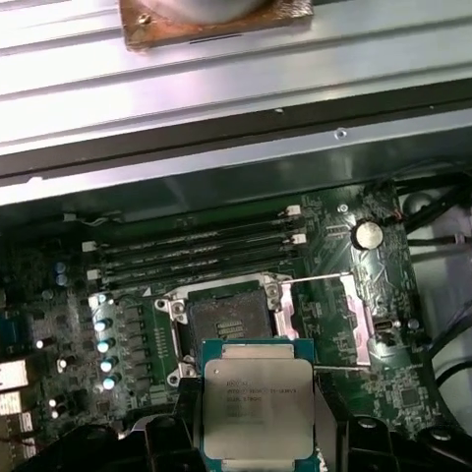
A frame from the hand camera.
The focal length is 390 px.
If the left and right halves of the photo were swapped, would the part of the green motherboard seen at (70, 286) end up in the left half?
No
In an upside-down mirrored copy of this picture, flipped only top to bottom, which half holds the part of the cpu cover seen at (325, 316): right or left?
Right
